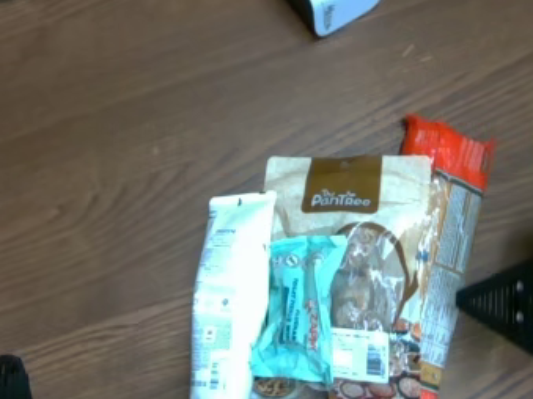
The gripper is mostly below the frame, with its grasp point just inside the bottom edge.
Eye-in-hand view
gap fingertips the teal packet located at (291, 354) = 0.339 m.
the white tube approach depth from the gripper tips = 0.302 m.
side shift to align with the white tube = Left: 0.052 m.
